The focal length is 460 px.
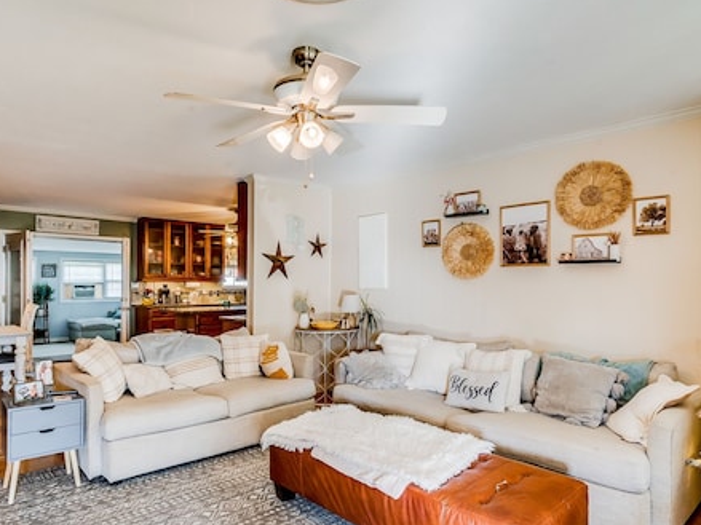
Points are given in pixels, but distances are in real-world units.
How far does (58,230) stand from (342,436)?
21.8 feet

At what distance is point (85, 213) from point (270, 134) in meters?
6.28

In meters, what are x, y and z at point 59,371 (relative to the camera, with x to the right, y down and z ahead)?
(-2.20, 0.82, 3.33)

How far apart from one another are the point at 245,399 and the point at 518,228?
265 cm

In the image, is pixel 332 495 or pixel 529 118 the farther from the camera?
pixel 529 118

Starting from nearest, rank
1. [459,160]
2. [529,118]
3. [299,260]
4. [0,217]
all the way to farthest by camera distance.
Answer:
1. [529,118]
2. [459,160]
3. [299,260]
4. [0,217]

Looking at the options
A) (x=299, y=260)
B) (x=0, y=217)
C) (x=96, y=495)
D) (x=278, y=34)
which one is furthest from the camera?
(x=0, y=217)

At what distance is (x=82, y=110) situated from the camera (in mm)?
2975

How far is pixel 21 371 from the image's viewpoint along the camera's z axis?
14.9 ft

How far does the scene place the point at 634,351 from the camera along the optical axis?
3376mm

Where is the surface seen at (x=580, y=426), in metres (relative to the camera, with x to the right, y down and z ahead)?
(1.37, 0.99, 2.84)

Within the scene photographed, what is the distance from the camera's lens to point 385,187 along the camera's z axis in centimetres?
508

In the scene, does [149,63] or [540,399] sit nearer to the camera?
[149,63]

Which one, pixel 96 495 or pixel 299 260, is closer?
pixel 96 495

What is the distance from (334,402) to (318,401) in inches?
36.0

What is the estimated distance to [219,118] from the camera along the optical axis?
315 centimetres

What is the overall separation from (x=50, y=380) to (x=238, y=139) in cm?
205

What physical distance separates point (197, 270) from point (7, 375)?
145 inches

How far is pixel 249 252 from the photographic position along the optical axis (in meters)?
4.83

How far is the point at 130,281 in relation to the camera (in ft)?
25.5

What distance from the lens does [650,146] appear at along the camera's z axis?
3.38 m

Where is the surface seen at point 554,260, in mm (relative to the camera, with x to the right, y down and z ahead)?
(1611, -6, 3807)

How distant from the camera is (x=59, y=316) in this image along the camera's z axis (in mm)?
9568
